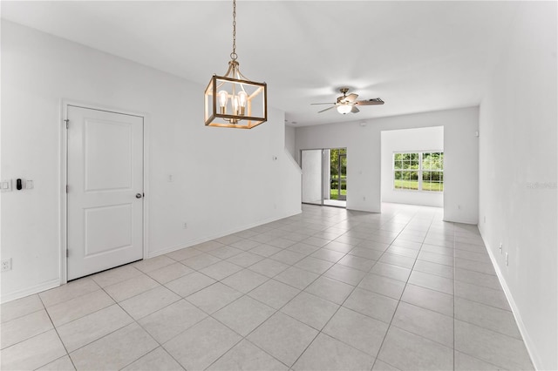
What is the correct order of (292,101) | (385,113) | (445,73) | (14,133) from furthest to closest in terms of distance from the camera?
(385,113) > (292,101) > (445,73) > (14,133)

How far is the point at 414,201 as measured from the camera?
8859 mm

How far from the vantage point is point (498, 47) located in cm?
294

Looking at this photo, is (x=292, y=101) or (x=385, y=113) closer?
(x=292, y=101)

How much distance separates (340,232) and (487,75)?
11.9 feet

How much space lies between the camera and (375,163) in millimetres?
7156

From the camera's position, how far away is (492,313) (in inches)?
87.7

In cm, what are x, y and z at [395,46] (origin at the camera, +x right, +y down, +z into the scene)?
(144, -172, 299)

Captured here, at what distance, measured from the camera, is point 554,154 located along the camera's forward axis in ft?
4.66

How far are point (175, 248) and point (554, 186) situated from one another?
430 cm

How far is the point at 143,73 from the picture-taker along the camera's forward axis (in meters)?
3.49

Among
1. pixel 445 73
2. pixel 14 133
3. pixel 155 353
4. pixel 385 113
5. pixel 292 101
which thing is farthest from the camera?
pixel 385 113

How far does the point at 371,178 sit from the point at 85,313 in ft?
22.8

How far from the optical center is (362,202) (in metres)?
7.52

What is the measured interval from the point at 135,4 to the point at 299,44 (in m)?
1.73

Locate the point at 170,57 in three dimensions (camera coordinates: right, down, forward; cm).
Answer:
(-148, -174, 328)

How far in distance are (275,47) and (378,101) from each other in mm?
2133

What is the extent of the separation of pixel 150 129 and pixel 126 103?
44 cm

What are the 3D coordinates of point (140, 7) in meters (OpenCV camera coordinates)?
(-1.31, -1.69, 2.28)

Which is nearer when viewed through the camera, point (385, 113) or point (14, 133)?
point (14, 133)

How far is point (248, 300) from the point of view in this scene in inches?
97.7

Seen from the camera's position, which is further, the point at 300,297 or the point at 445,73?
the point at 445,73

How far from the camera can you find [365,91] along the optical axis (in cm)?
469
